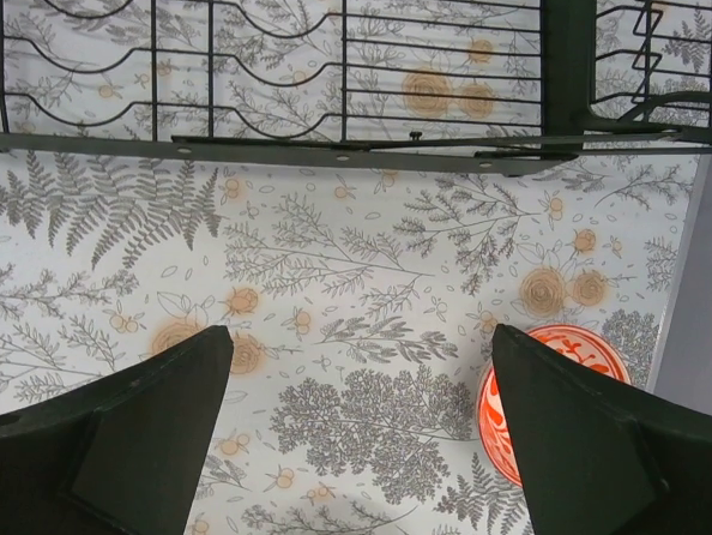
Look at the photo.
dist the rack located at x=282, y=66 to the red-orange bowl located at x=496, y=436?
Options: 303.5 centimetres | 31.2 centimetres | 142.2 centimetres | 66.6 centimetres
31.2 centimetres

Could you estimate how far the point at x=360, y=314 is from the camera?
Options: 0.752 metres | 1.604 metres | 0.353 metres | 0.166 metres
0.353 metres

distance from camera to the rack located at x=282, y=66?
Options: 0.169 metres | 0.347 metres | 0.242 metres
0.347 metres

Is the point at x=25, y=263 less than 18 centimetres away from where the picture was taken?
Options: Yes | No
No

